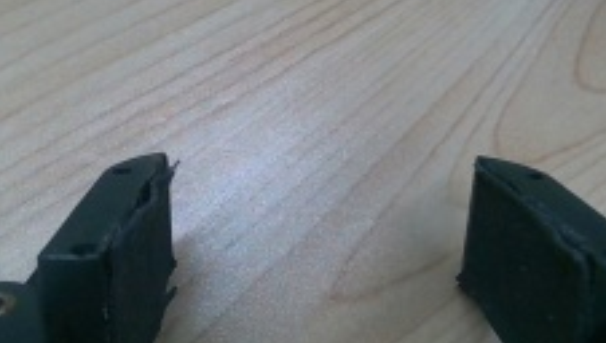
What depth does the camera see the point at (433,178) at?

About 11.9 cm

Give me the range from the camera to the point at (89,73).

About 12.7 cm

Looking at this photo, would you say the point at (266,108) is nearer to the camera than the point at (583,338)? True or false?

False

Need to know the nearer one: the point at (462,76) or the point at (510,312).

The point at (510,312)

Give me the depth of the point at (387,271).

About 10.8 cm

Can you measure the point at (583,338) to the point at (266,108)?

About 7.6 cm

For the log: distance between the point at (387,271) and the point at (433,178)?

About 2.3 cm

